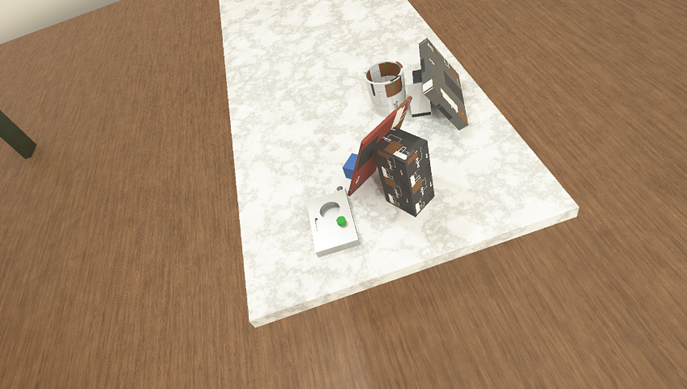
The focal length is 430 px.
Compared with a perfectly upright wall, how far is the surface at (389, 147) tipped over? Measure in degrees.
90

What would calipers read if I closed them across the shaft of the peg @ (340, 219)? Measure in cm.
1.6

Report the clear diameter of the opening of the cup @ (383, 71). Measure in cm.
7.4

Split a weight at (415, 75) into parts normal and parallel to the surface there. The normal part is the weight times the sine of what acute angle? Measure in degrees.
90

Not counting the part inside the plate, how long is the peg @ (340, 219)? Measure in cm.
0.9

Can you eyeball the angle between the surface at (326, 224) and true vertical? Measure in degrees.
90

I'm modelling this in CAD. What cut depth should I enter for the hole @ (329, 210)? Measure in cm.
1.3

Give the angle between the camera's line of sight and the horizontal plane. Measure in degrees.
48

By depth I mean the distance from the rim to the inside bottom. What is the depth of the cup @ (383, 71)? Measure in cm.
9.1

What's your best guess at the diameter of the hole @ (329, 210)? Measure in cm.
3.9

